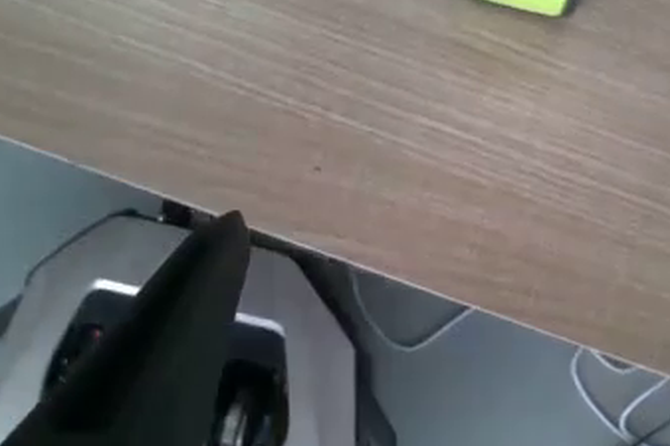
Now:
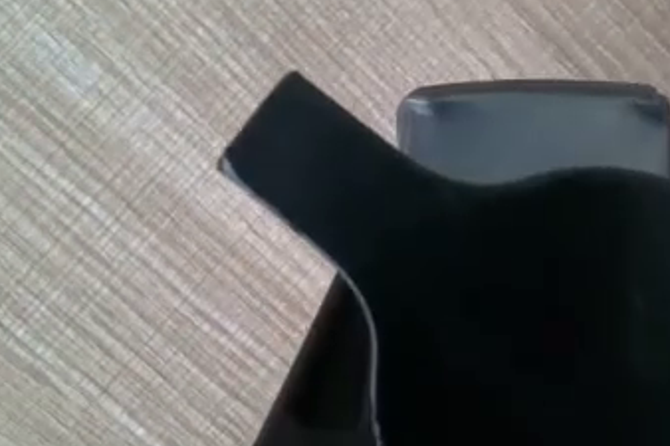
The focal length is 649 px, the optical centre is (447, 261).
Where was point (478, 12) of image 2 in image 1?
out of view
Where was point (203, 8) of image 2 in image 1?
out of view
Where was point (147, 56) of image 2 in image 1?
out of view
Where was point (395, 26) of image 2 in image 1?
out of view
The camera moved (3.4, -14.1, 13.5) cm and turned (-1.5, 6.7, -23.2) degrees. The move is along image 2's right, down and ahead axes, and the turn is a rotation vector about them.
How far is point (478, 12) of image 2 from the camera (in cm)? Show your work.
In image 1: out of view, so can't triangulate
Estimated depth ≈ 18.1 cm
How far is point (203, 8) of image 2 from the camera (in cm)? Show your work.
In image 1: out of view, so can't triangulate
Estimated depth ≈ 17.3 cm
